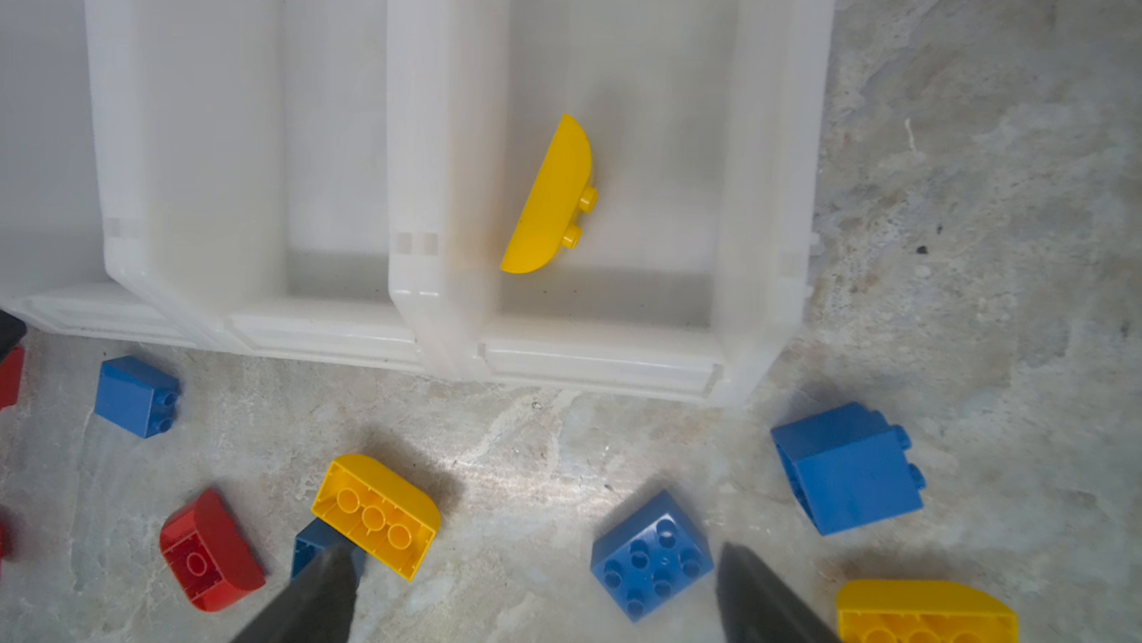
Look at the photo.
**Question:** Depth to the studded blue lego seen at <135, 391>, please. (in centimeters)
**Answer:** 26.6 centimeters

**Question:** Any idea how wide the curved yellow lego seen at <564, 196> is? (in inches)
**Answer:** 0.9 inches

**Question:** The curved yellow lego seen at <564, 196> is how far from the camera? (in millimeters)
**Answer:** 187 millimeters

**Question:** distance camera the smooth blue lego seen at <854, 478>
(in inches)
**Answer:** 7.2 inches

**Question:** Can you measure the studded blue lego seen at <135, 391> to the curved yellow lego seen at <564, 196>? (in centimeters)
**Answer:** 26.9 centimeters

